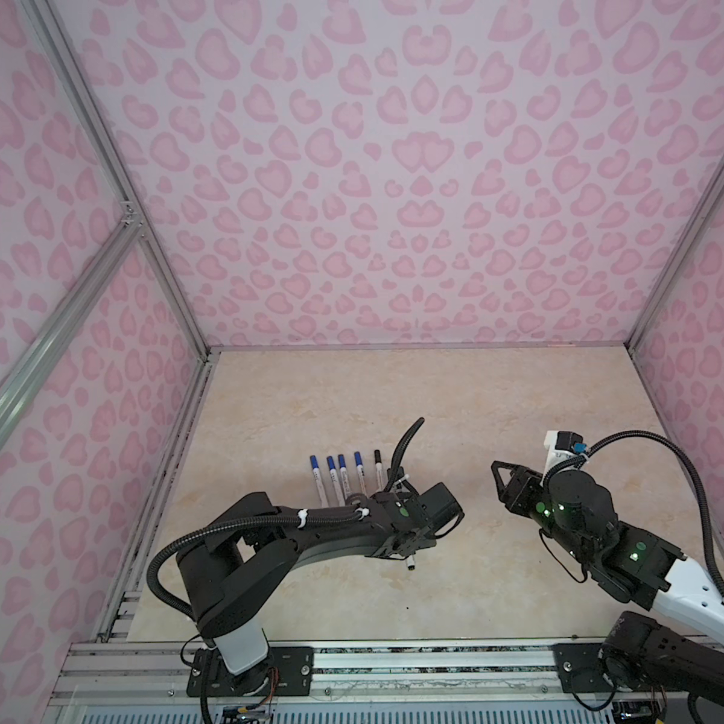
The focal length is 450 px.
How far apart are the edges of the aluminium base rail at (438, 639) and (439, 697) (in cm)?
8.2
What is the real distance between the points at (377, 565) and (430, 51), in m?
0.923
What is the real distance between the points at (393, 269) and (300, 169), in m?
0.301
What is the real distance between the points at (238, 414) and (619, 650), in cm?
89.4
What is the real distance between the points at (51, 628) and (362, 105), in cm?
104.1
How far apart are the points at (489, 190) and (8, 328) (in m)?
0.879
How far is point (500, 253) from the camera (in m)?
1.062
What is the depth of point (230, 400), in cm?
113.2
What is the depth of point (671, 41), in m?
0.754
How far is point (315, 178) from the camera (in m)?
0.922
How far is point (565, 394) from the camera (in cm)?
113.3
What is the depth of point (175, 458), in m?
1.044
